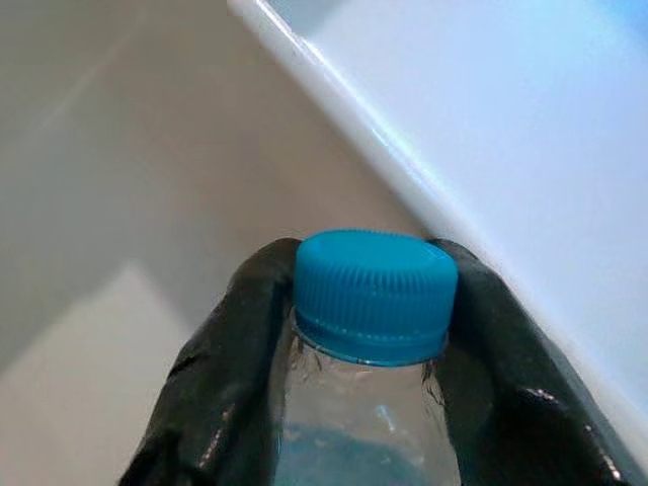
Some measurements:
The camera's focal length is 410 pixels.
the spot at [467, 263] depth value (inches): 3.1
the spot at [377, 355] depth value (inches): 2.8
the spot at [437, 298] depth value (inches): 2.8
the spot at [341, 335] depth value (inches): 2.8
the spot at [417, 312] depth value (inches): 2.8
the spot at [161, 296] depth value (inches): 7.1
